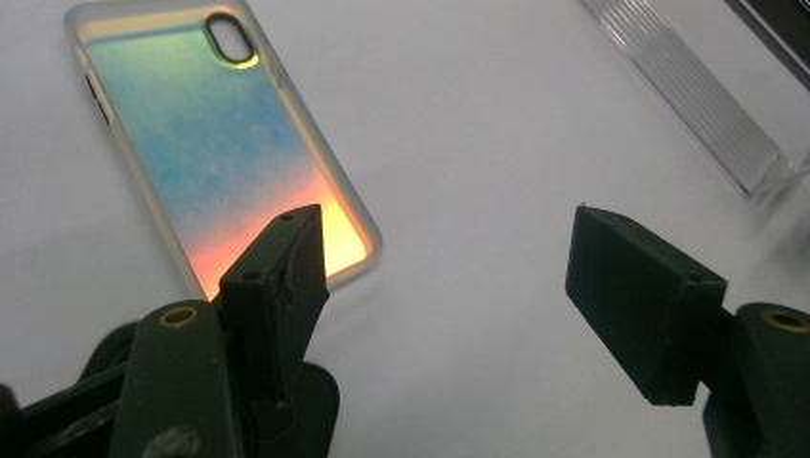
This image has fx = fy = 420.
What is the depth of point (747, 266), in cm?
27.4
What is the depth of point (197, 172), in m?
0.167
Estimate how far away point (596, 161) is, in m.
0.260
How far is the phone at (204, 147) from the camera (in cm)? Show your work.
Physical size ≈ 7.9 cm
Opposite edges: (138, 181), (300, 99)
Size in the image = sqrt((300 - 138)^2 + (181 - 99)^2) = 182 px
Depth = focal length * physical size / size in the image = 420 * 7.9 / 182 = 18.2 cm
